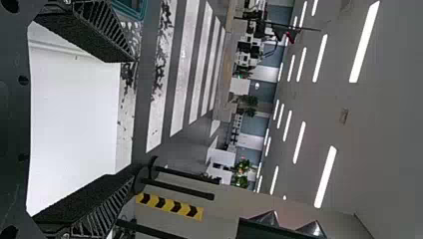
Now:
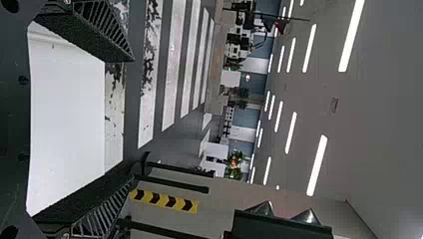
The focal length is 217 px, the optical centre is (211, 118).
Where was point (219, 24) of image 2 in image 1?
[231, 32]
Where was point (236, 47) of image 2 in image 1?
[247, 55]
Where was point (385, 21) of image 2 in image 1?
[398, 33]
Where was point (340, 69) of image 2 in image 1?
[351, 80]
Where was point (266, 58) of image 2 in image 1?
[276, 66]
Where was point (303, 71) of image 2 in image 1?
[313, 80]
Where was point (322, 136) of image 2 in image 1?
[331, 148]
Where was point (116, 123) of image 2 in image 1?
[126, 127]
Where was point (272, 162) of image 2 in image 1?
[280, 172]
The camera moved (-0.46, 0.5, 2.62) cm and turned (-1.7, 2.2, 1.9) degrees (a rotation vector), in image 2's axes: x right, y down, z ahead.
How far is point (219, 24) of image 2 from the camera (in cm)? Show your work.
Match in image 1: (231, 32)
Lens distortion: small
With the camera's turn undone = (231, 32) rotated by (1.7, -2.2, -1.9) degrees = (220, 24)
Parallax in x = 220 − 219 = 1 px, too small to triangulate
Depth ≈ 614.0 cm
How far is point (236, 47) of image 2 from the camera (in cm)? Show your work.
Match in image 1: (247, 55)
Lens distortion: small
With the camera's turn undone = (247, 55) rotated by (1.7, -2.2, -1.9) degrees = (237, 47)
Parallax in x = 237 − 236 = 1 px, too small to triangulate
Depth ≈ 864.2 cm
